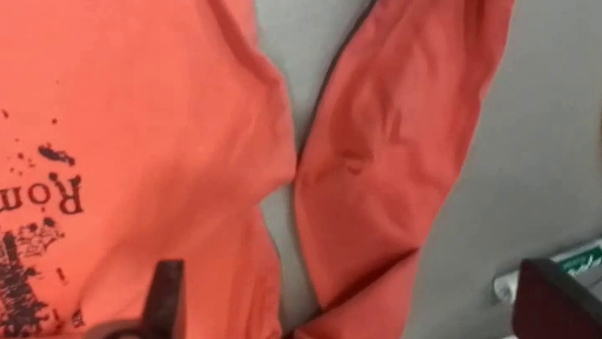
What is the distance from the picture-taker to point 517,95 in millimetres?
415

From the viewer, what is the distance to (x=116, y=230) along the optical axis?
318 millimetres

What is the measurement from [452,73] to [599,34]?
4.87 inches

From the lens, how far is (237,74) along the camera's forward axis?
12.97 inches

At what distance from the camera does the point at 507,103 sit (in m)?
0.413

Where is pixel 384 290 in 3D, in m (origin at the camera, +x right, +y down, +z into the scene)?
(0.049, 0.074, 0.376)

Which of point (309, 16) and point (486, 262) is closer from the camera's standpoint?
point (309, 16)

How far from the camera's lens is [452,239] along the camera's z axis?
421 mm

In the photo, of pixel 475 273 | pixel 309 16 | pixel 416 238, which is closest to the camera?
pixel 309 16

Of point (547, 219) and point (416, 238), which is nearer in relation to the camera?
point (416, 238)

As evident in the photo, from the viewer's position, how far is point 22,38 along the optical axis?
11.01 inches

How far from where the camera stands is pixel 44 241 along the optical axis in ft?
0.994

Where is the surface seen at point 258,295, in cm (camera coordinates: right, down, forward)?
(-2.5, 7.5, 36.0)

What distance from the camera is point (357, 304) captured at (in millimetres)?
373

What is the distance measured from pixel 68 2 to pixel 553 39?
300mm

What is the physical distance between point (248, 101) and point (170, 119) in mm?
44

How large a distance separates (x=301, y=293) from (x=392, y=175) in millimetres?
91

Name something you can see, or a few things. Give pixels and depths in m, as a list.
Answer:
- peach sweat shirt (94, 90): 0.299 m
- green marker (600, 254): 0.467 m
- sleeve (404, 115): 0.375 m
